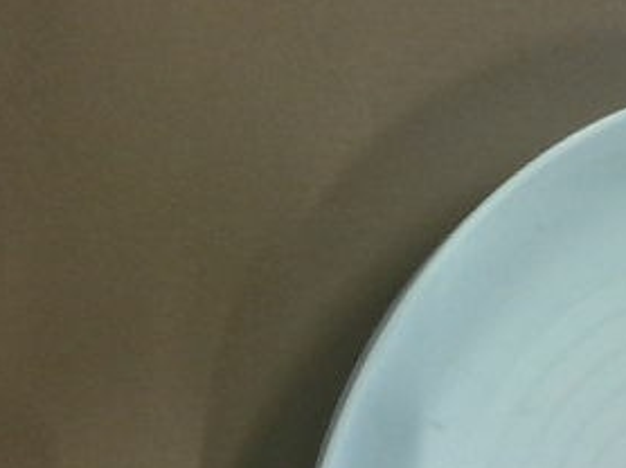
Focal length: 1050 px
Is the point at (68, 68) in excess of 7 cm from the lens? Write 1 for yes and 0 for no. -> 1
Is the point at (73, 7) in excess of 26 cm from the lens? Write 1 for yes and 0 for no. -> 0
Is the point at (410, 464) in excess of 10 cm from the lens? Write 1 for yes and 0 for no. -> 1
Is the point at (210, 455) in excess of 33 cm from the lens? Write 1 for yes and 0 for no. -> 0
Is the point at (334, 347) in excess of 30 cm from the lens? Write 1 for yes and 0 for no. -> 0
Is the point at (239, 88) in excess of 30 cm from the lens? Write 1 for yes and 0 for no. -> 0
